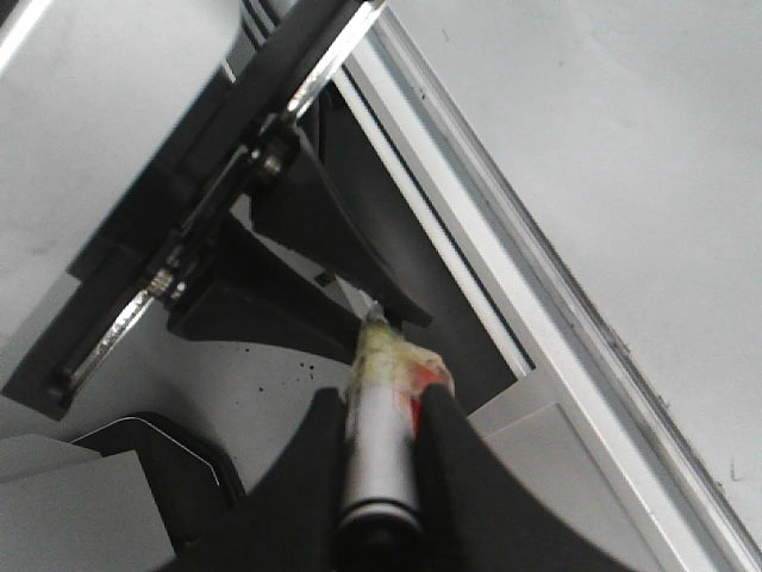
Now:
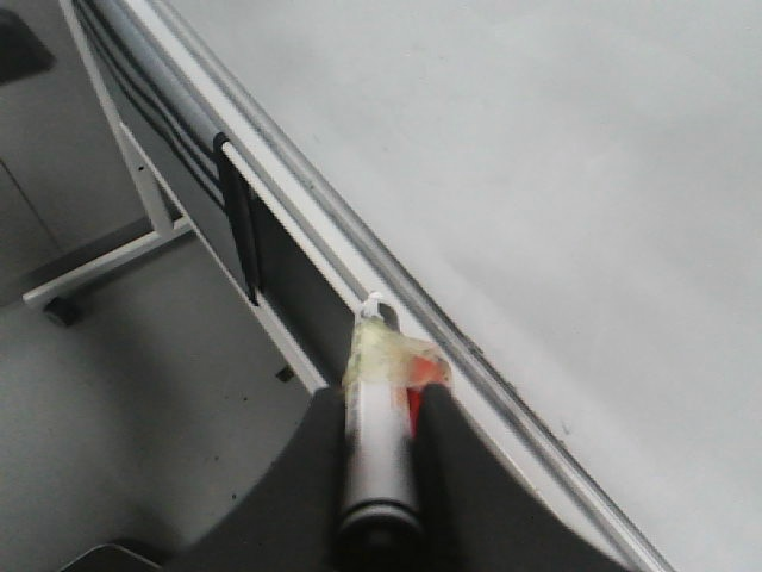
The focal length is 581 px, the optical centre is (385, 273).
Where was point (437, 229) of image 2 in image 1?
[617, 190]
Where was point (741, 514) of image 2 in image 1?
out of view
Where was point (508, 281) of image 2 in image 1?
[723, 286]
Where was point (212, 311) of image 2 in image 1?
hidden
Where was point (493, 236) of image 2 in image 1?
[724, 223]
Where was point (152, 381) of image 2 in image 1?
hidden
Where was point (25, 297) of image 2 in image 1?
hidden
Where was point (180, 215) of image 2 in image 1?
hidden
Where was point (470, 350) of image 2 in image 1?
[610, 344]
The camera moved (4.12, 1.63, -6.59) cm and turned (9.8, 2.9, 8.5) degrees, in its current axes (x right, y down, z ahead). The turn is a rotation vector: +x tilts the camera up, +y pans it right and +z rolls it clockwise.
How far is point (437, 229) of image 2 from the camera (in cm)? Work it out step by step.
Match in image 1: (617, 190)
Lens distortion: small
Without the rotation = (617, 190) rotated by (-9.8, -2.9, -8.5) degrees = (574, 260)
Parallax in x = 574 - 437 = 137 px
Pixels from centre = 574 - 385 = 189 px
Depth = (focal length * move right - pixels from centre * move ahead) / parallax = (581 * 4.12 - 189 * (-6.59)) / 137 = (2393.72 - (-1245.51)) / 137 = 3639.23 / 137 = 26.6 cm
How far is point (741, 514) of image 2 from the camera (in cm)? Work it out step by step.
Match in image 1: out of view, so can't triangulate
Depth by eye ≈ 19.6 cm
